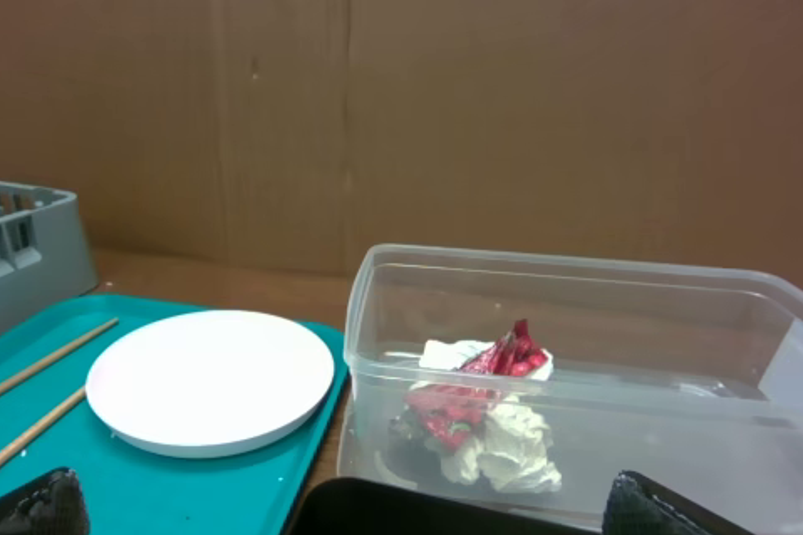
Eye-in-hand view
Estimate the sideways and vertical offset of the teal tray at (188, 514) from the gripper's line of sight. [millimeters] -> Left 91 mm; down 176 mm
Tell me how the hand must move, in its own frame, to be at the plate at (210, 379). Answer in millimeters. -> Left 107 mm; down 167 mm; forward 295 mm
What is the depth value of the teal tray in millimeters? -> ~318 mm
